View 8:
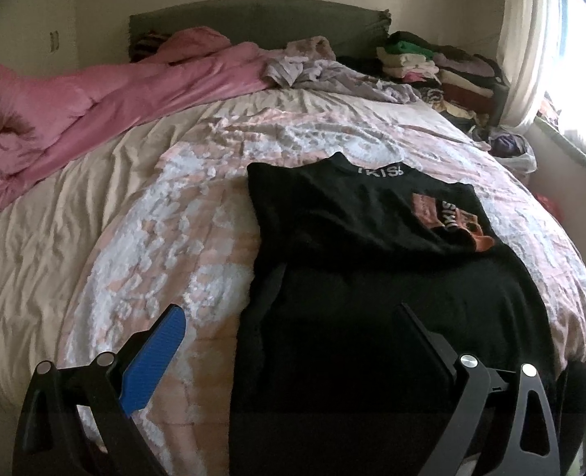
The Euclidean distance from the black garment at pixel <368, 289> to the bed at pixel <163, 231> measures 24cm.
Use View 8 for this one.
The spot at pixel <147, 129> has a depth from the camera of 57cm.
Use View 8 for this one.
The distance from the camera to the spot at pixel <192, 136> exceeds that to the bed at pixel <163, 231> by 21cm.
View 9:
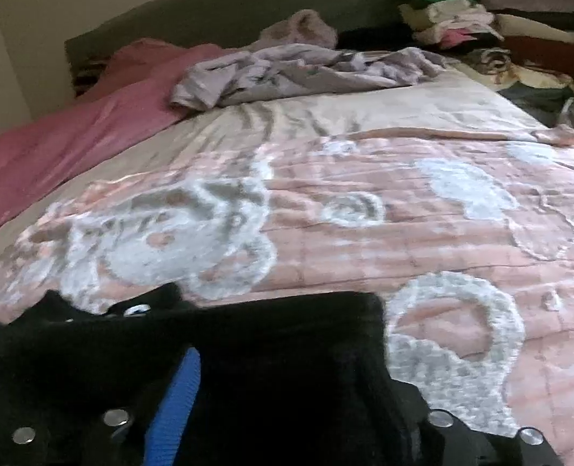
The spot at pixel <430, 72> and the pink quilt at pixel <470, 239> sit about 65cm from each other.
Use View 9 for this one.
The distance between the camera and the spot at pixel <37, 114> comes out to 201cm.
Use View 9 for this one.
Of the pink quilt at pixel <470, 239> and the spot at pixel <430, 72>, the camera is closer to the pink quilt at pixel <470, 239>.
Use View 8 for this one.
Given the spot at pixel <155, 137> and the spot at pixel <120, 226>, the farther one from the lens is the spot at pixel <155, 137>.
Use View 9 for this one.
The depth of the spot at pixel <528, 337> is 15cm.
